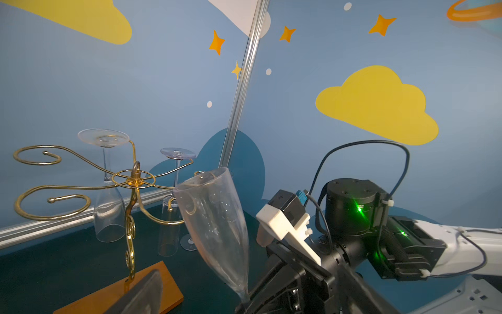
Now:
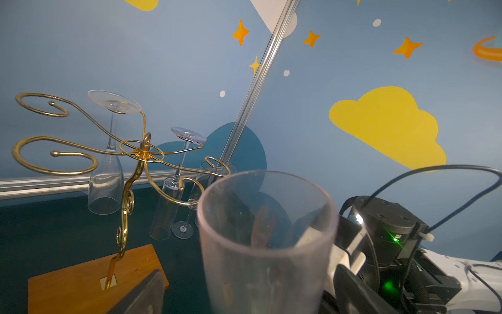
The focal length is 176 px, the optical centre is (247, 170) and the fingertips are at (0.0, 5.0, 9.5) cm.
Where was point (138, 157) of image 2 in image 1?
[130, 185]
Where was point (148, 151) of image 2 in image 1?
[139, 178]
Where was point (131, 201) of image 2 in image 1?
[132, 226]
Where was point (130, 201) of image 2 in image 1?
[132, 226]
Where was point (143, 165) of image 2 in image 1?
[136, 192]
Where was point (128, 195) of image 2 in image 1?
[129, 221]
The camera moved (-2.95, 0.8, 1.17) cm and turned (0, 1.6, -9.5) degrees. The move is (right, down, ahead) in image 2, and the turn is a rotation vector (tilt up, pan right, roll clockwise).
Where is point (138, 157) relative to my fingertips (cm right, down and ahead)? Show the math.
In image 1: (130, 185)
Lens distortion: small
Corrected for the turn = (130, 185) rotated by (0, -1.6, 9.5) degrees = (122, 165)
Shift in x = 122 - 138 = -16 px
Pixels from centre = 122 - 247 = -125 px
Depth = (focal length · move right - pixels from centre · move ahead) / shift = (176 · (-2.95) - (-125) · 1.17) / (-16) = (-519.2 - (-146.25)) / (-16) = -372.95 / (-16) = 23.3 cm
Right of the camera = (x - centre x) · depth / focal length = (138 - 247) · 23.3 / 176 = -14.4 cm
Down from the camera = (y - centre y) · depth / focal length = (157 - 170) · 23.3 / 176 = -1.7 cm
From the fingertips = (right, down, depth) - fingertips = (-14.4, -1.7, 23.3) - (0.0, 5.0, 9.5) = (-14.4, -6.7, 13.8) cm
Between the fingers? no
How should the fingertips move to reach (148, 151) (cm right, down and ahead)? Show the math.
In image 1: (139, 178)
Lens distortion: small
Corrected for the turn = (139, 178) rotated by (0, -1.6, 9.5) degrees = (132, 159)
Shift in x = 132 - 148 = -16 px
Pixels from centre = 132 - 247 = -115 px
Depth = (focal length · move right - pixels from centre · move ahead) / shift = (176 · (-2.95) - (-115) · 1.17) / (-16) = (-519.2 - (-134.55)) / (-16) = -384.65 / (-16) = 24.0 cm
Right of the camera = (x - centre x) · depth / focal length = (148 - 247) · 24.0 / 176 = -13.5 cm
Down from the camera = (y - centre y) · depth / focal length = (151 - 170) · 24.0 / 176 = -2.6 cm
From the fingertips = (right, down, depth) - fingertips = (-13.5, -2.6, 24.0) - (0.0, 5.0, 9.5) = (-13.5, -7.6, 14.5) cm
Between the fingers? no
